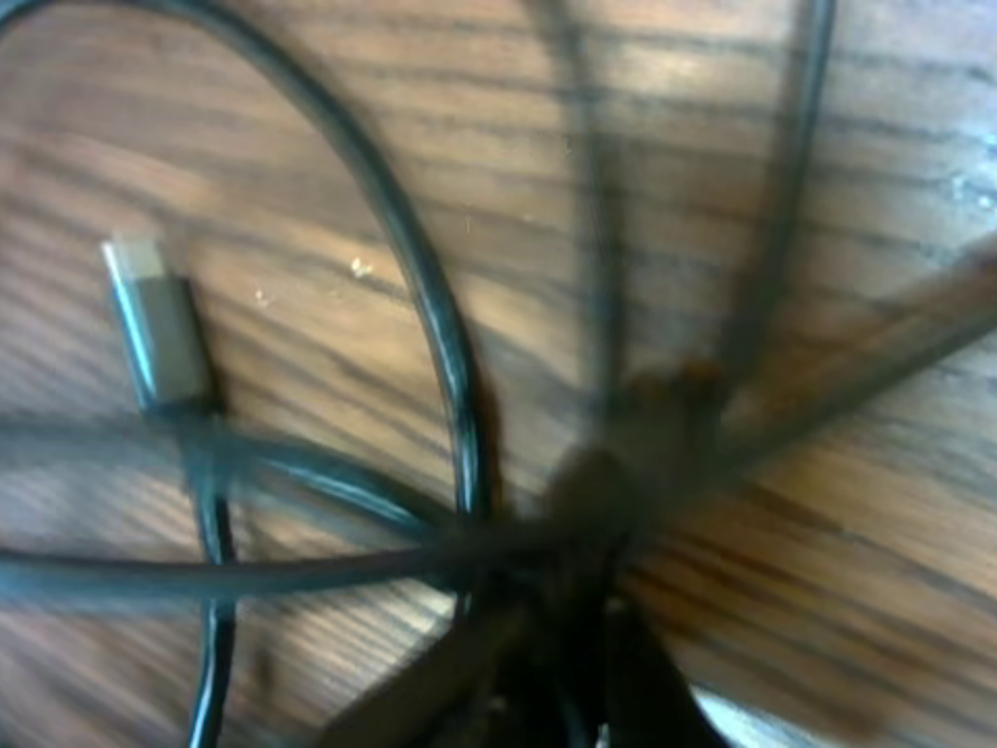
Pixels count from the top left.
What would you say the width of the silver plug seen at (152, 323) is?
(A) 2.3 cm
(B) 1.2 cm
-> B
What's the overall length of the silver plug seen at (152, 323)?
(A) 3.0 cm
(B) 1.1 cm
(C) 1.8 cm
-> A
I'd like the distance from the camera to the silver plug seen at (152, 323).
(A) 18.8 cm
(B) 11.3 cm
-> B
